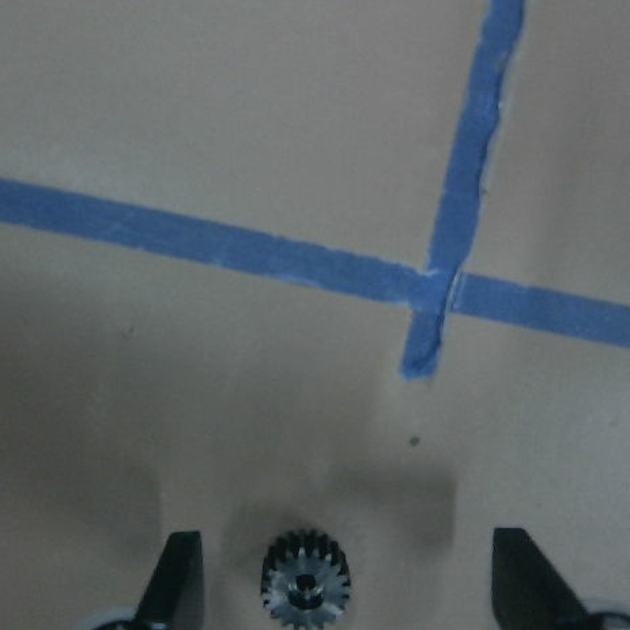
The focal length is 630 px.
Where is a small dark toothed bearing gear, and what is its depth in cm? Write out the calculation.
Location: (306, 574)
Endpoints: (261, 581), (350, 581)
Size in pixels = 350 − 261 = 89 px
True size ≈ 2.2 cm
Depth = focal length × true size ÷ size in pixels = 630 × 2.2 ÷ 89 = 15.6 cm
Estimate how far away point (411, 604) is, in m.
0.164
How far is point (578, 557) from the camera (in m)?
0.162
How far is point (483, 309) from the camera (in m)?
0.152
